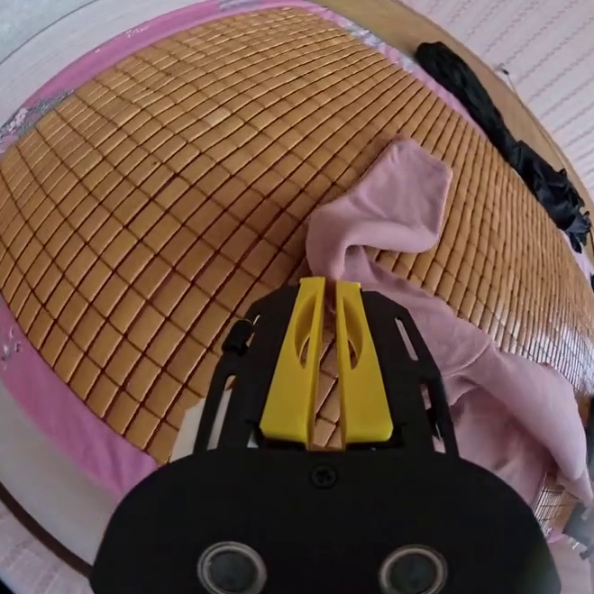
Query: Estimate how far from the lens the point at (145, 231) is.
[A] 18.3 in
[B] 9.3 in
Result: B
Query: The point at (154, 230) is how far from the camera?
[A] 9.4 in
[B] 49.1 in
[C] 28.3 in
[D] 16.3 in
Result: A
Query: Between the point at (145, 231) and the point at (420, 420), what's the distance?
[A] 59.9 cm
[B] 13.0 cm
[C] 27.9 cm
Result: C
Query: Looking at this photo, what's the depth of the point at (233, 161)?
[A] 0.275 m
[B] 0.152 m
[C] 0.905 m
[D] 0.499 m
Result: A
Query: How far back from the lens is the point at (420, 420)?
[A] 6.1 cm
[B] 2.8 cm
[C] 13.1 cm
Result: A
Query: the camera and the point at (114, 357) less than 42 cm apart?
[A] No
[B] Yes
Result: B
